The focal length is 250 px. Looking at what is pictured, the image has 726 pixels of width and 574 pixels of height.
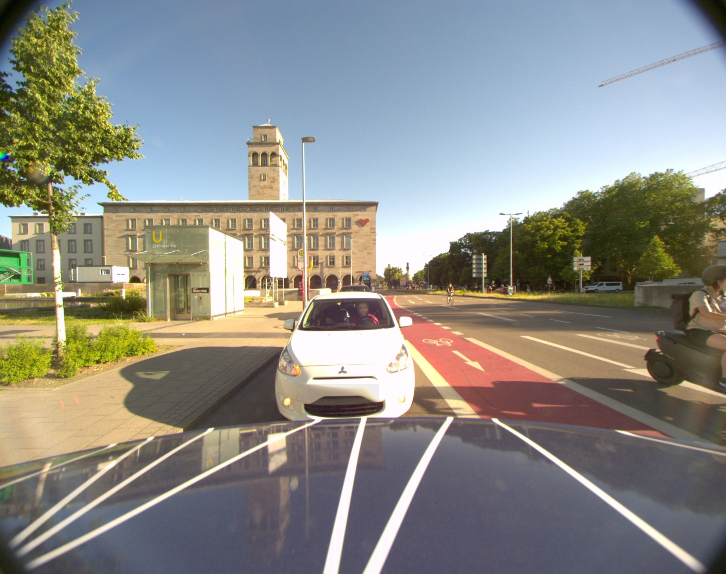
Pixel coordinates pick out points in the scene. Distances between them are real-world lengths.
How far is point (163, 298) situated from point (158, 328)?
6.82 feet

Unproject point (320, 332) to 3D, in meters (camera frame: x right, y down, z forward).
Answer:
(-0.81, 0.78, 4.67)

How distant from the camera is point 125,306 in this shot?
13675 millimetres

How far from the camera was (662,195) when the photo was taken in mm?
52686

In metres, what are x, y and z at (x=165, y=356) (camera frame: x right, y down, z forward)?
(-4.79, 1.61, 6.12)

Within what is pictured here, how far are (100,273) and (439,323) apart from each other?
59.4 m

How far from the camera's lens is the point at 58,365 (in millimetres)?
4544

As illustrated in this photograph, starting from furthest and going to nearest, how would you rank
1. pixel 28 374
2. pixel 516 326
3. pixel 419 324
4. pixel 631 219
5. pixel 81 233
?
pixel 81 233, pixel 631 219, pixel 419 324, pixel 516 326, pixel 28 374

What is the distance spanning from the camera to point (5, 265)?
1702 inches

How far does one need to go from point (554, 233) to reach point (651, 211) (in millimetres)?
18512

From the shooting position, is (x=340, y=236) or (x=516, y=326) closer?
(x=516, y=326)

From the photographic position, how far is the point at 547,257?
5897 centimetres

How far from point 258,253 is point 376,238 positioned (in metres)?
26.0

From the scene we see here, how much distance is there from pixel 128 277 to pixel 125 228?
51.0ft

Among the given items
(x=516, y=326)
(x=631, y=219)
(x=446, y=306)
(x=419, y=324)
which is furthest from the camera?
(x=631, y=219)

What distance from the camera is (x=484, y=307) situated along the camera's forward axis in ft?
55.8

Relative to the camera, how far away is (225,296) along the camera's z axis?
12671 millimetres

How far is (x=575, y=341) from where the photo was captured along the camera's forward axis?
7.04 metres

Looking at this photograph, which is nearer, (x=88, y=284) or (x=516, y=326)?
(x=516, y=326)

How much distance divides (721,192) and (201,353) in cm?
9028

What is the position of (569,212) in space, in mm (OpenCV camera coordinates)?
(53518, -20241, 66689)

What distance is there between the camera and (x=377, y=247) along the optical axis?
5613 centimetres

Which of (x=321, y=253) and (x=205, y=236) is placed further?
(x=321, y=253)
